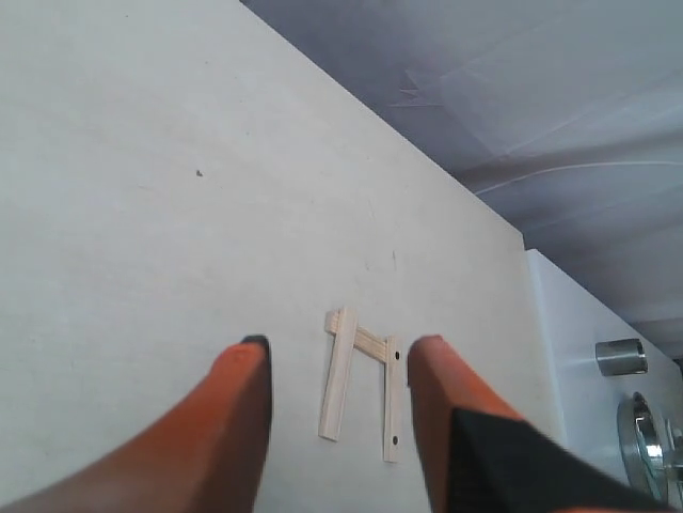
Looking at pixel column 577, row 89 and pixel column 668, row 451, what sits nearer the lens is pixel column 577, row 89.
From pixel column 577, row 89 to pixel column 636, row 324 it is 119 centimetres.
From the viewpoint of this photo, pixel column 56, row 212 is 30 centimetres away.
